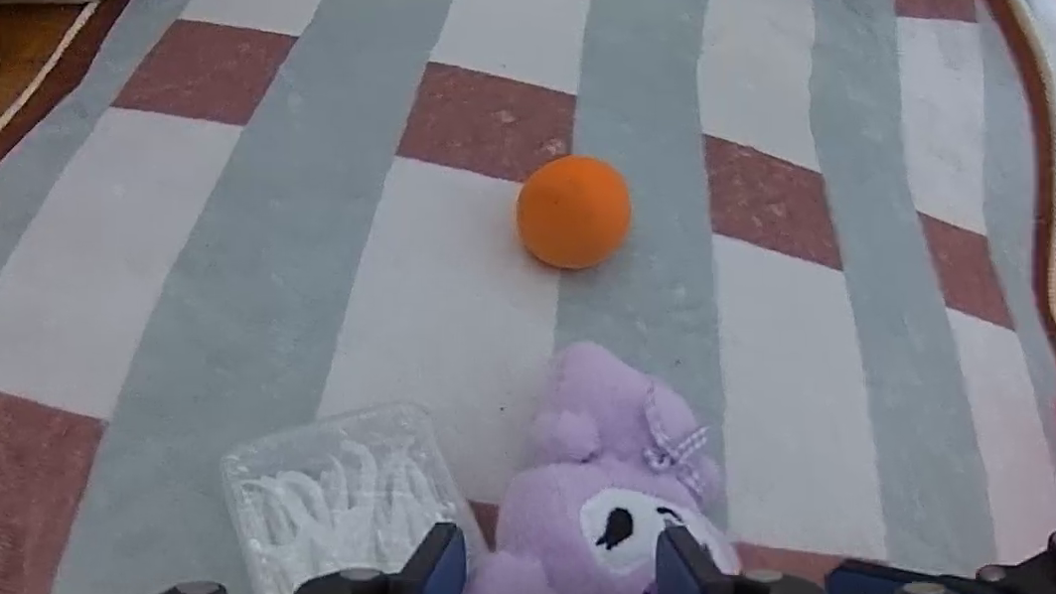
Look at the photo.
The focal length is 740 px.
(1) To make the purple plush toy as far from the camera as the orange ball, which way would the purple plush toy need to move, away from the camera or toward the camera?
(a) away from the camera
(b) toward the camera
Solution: (a) away from the camera
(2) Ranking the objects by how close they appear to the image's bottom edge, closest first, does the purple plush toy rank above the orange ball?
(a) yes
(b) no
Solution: (a) yes
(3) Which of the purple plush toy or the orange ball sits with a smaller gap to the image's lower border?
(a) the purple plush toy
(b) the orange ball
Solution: (a) the purple plush toy
